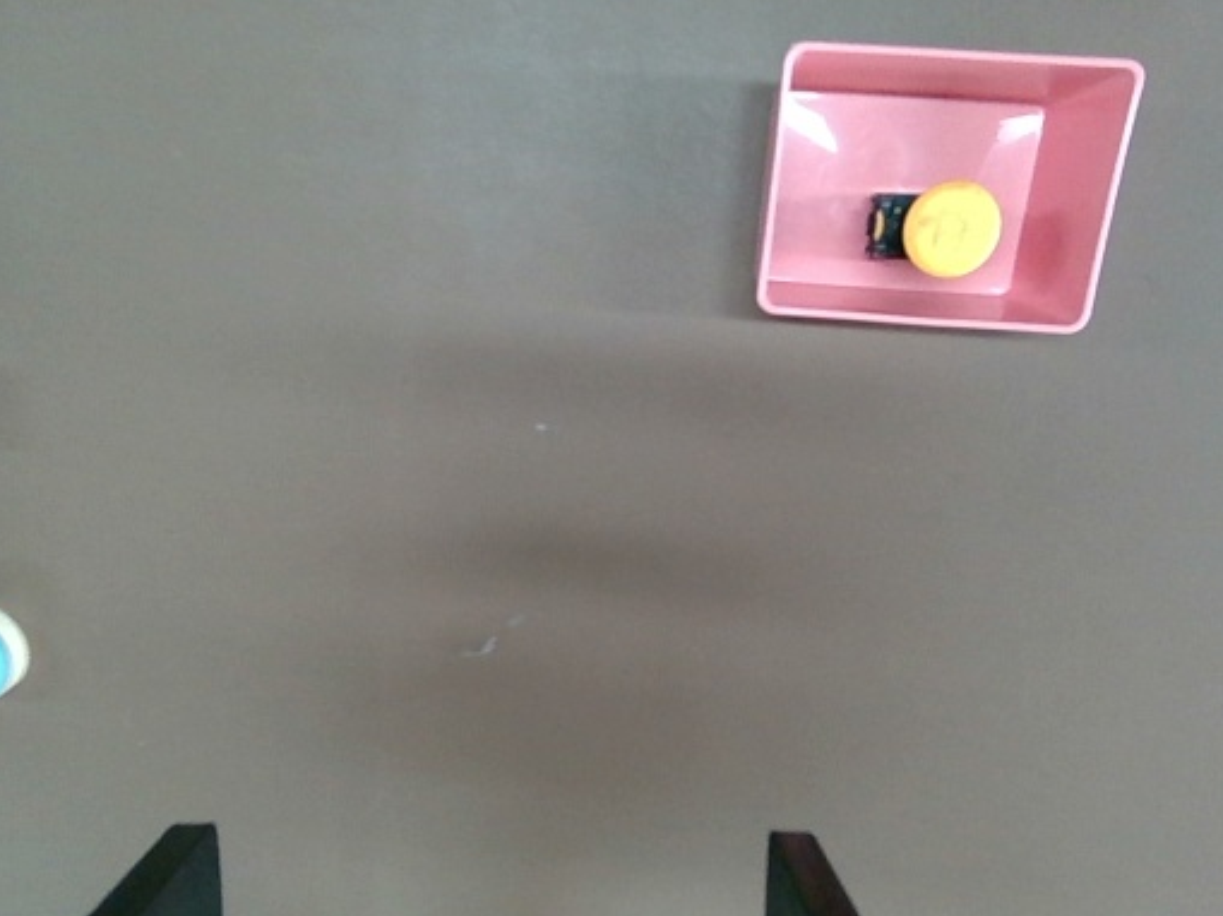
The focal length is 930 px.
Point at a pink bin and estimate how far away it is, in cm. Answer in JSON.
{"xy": [875, 121], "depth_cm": 44.5}
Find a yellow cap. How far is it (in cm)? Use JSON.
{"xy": [955, 217], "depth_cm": 37.9}
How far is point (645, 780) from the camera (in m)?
0.569
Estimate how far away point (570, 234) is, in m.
0.470
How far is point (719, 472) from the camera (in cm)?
50.5
